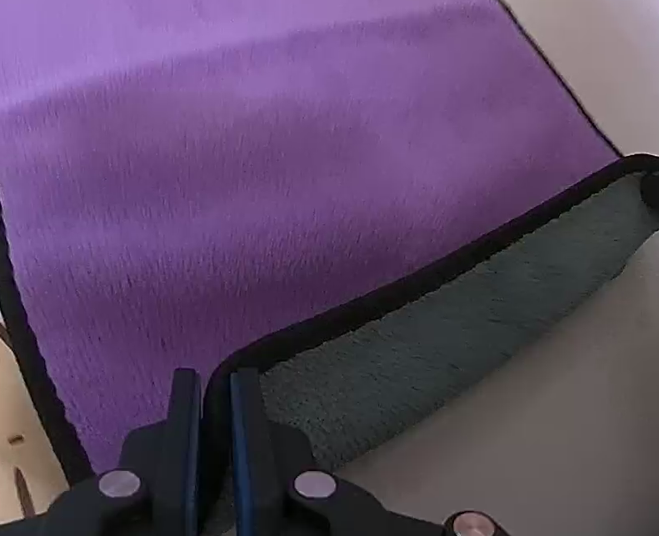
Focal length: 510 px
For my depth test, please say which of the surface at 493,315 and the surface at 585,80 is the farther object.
the surface at 585,80
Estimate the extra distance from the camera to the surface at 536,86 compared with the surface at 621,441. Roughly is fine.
49 mm
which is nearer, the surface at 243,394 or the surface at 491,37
the surface at 243,394
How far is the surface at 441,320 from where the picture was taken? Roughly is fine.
156 mm
